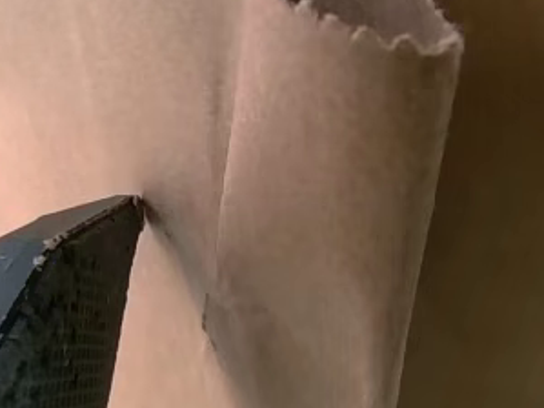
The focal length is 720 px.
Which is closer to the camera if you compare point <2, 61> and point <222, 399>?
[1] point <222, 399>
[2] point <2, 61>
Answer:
[1]
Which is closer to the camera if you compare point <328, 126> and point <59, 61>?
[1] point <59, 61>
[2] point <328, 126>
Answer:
[2]
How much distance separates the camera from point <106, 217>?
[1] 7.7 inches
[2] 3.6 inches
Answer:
[2]
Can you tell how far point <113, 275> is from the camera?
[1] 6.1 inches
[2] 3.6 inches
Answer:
[2]
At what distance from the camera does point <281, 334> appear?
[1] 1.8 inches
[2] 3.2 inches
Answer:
[2]
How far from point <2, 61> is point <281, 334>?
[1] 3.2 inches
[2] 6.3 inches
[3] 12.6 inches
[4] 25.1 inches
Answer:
[1]
